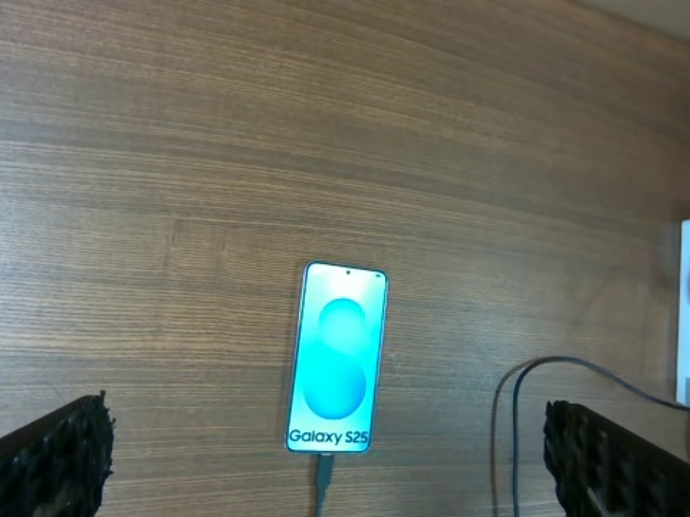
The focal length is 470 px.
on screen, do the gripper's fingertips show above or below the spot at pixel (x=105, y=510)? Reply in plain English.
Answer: The gripper's fingertips appear above the spot at pixel (x=105, y=510) in the 2D image.
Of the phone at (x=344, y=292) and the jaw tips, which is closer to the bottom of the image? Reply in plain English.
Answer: The jaw tips are closer to the bottom edge than the phone at (x=344, y=292).
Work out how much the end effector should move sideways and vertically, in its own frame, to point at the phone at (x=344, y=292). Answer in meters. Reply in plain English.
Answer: In the tool frame, pointing the fingers straight at the phone at (x=344, y=292) calls for a shift of 0.006 metres right and 0.115 metres down.
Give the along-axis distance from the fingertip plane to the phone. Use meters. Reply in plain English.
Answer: Along the tool axis, the phone sits beyond the tool tip by 0.252 metres.
